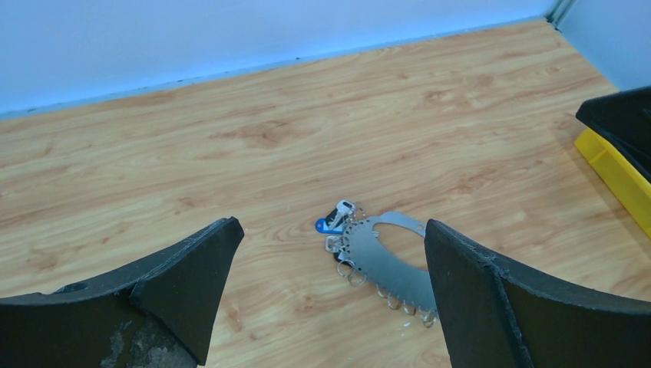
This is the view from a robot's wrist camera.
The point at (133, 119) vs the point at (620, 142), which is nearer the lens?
The point at (620, 142).

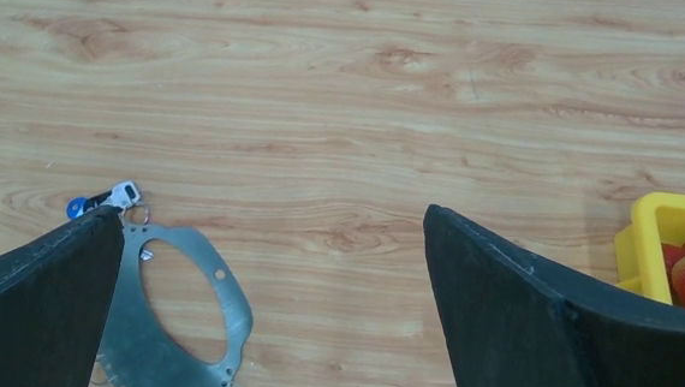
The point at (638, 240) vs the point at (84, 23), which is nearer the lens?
The point at (638, 240).

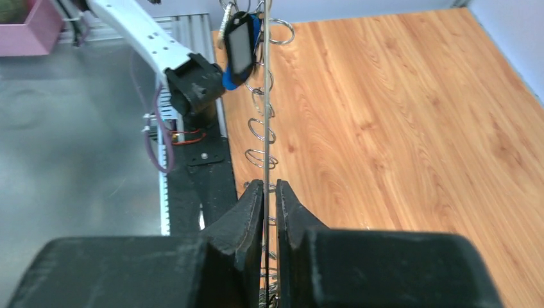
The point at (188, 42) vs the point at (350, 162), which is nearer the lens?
The point at (350, 162).

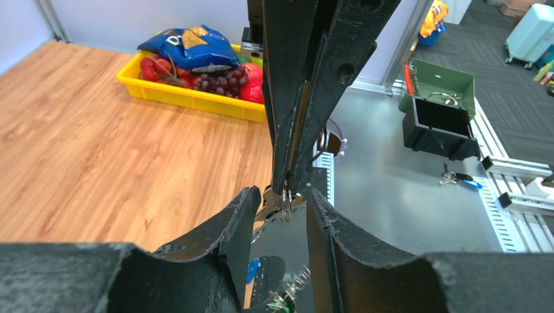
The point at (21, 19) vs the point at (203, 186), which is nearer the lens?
The point at (203, 186).

